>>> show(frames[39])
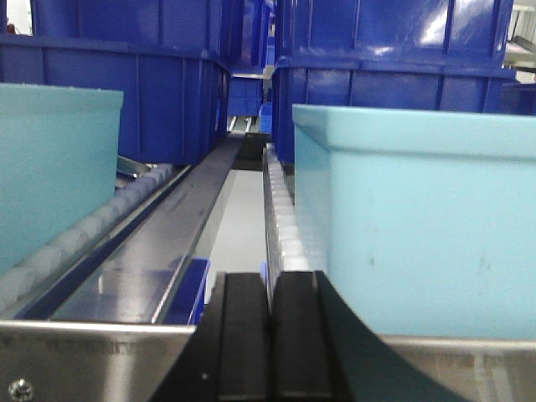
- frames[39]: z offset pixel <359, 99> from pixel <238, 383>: 551 mm.
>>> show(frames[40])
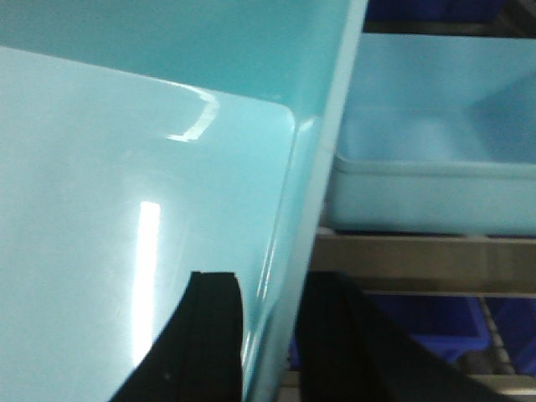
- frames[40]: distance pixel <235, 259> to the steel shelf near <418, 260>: 277 mm.
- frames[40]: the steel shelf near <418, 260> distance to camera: 401 mm.
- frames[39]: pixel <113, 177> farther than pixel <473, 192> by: 247 mm.
